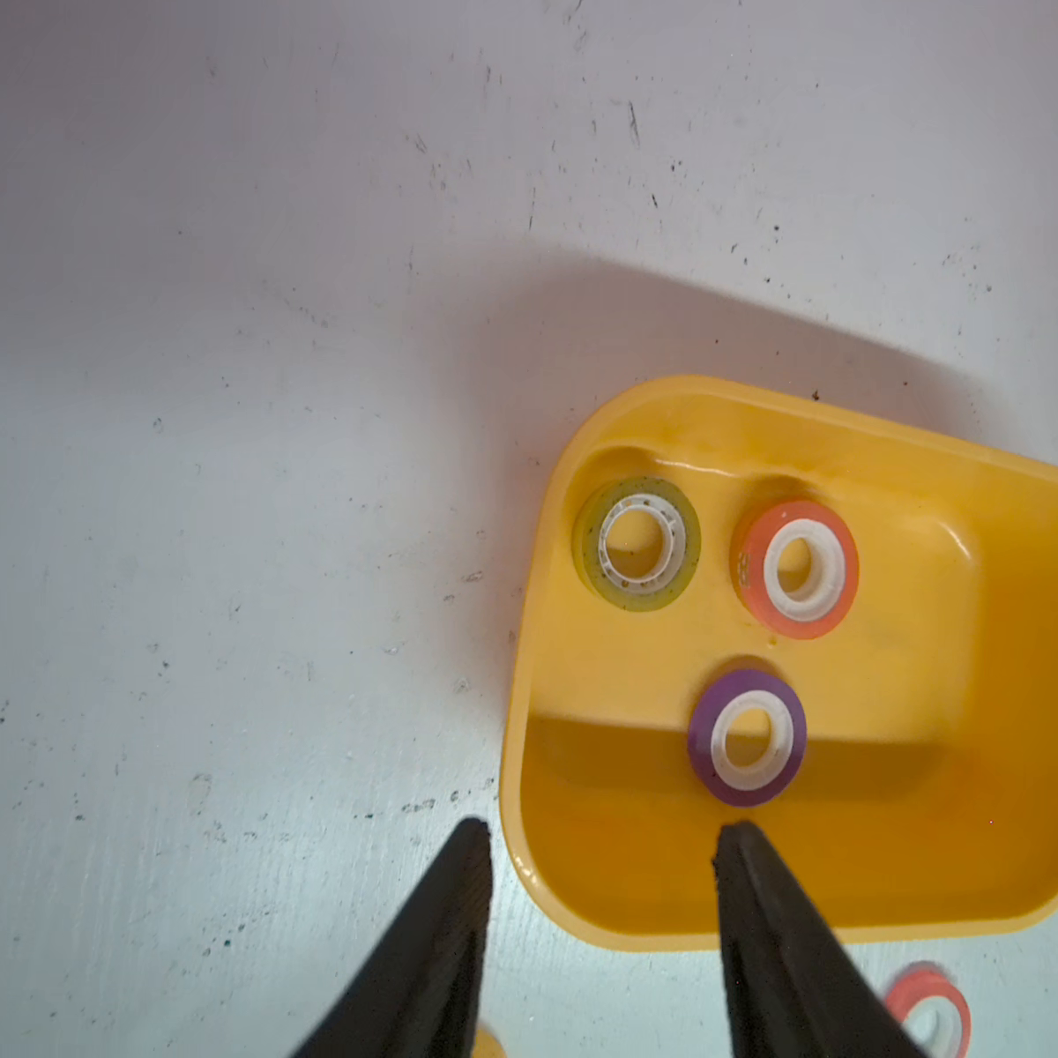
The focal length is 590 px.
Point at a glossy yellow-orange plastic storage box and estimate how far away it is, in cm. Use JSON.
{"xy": [937, 821], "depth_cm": 26.0}
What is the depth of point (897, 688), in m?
0.281
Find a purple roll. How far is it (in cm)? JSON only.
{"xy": [743, 784], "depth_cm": 25.1}
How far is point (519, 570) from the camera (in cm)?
23.0
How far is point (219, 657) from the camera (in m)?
0.202
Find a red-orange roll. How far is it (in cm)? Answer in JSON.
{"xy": [802, 611], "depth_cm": 25.2}
